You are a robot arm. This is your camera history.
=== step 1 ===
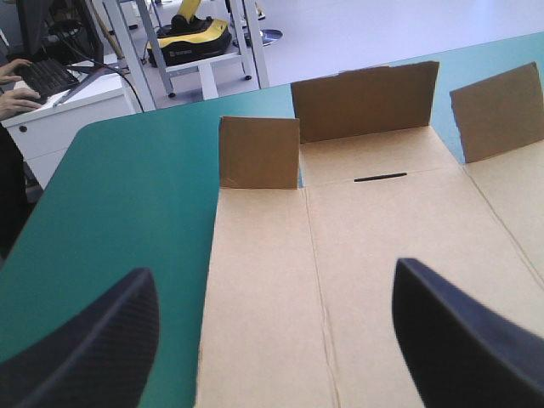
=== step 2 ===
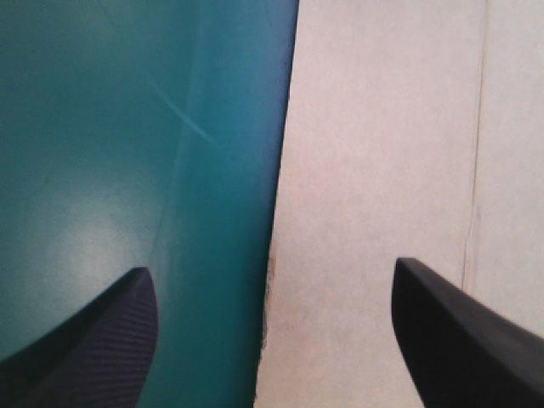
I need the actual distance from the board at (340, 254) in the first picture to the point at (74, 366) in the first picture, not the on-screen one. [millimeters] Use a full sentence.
Measured point to point, the board at (340, 254) in the first picture and the point at (74, 366) in the first picture are 335 mm apart.
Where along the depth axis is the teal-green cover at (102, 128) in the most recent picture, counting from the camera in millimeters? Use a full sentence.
Looking through the camera, the teal-green cover at (102, 128) in the most recent picture is about 217 mm away.
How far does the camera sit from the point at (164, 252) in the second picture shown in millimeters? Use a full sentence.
The point at (164, 252) in the second picture shown lies at roughly 211 mm from the camera.
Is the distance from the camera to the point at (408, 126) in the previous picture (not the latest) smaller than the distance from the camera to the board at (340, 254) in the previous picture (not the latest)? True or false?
False
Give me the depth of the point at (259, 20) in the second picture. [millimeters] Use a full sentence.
The point at (259, 20) in the second picture is at a depth of 226 mm.
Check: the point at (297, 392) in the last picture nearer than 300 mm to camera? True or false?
True
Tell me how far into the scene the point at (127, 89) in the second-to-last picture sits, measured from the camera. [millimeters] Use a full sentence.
Seen from the camera, the point at (127, 89) in the second-to-last picture lies at a depth of 1504 mm.
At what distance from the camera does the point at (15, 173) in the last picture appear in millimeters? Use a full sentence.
The z-distance from the camera to the point at (15, 173) in the last picture is 213 mm.
